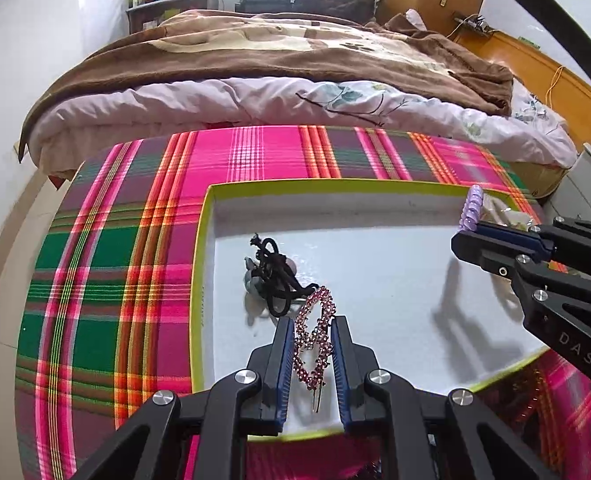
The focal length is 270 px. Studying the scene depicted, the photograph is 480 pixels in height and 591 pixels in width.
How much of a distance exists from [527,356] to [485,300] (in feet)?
0.209

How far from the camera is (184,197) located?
0.210 metres

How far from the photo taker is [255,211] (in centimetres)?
19.1

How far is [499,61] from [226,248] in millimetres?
2010

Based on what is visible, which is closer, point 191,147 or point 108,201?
point 108,201

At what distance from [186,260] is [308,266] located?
83mm

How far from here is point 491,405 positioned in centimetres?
12.1

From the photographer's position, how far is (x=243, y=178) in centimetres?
23.0

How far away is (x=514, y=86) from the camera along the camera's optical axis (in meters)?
0.800

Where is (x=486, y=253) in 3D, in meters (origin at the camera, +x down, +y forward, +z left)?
(0.006, 0.121, -0.103)

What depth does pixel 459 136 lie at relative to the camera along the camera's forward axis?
550 mm

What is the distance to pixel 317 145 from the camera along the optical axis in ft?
0.885

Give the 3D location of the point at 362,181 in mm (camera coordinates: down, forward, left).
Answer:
(-43, 189, -48)

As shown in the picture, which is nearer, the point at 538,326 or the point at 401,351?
the point at 538,326

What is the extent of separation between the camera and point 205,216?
16.2 centimetres

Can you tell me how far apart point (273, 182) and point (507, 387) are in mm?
225
